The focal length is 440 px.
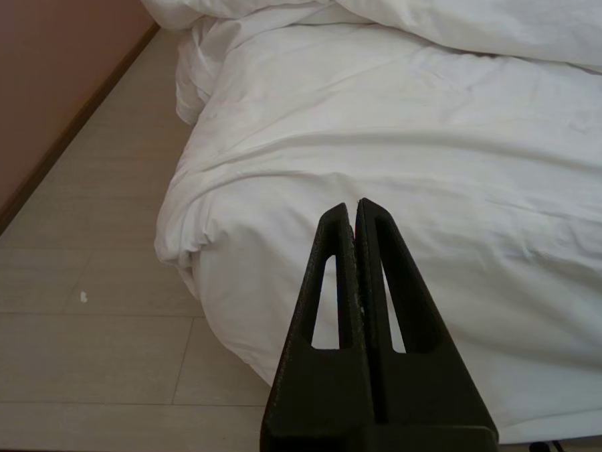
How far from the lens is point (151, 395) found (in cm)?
85.2

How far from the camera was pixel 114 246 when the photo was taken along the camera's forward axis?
3.662ft

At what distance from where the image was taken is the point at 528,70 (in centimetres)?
50.5

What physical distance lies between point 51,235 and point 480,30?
1101mm

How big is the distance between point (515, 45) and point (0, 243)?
4.061 feet

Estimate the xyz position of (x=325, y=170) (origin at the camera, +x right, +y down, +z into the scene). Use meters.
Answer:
(0.021, -0.049, 0.386)

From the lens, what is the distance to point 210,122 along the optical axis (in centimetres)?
46.9

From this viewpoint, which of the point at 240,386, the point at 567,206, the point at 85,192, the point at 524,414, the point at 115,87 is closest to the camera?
the point at 567,206

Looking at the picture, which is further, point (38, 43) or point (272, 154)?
point (38, 43)

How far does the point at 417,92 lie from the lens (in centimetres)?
46.7

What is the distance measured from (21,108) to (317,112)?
119.6 centimetres

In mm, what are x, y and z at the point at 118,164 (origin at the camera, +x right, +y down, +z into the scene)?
(-551, -185, 1330)

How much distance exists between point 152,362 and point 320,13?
0.724 m

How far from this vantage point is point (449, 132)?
387 mm

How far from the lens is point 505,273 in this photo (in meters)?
0.375

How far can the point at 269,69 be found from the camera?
527mm

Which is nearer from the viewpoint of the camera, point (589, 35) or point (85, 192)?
point (589, 35)

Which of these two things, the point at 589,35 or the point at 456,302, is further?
the point at 589,35

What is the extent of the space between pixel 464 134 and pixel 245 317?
272 millimetres

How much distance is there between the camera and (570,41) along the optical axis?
1.610 ft

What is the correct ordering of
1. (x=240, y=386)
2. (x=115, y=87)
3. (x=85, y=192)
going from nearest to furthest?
1. (x=240, y=386)
2. (x=85, y=192)
3. (x=115, y=87)

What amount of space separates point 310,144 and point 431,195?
118mm

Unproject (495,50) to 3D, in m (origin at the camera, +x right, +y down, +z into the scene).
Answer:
(0.240, -0.217, 0.535)
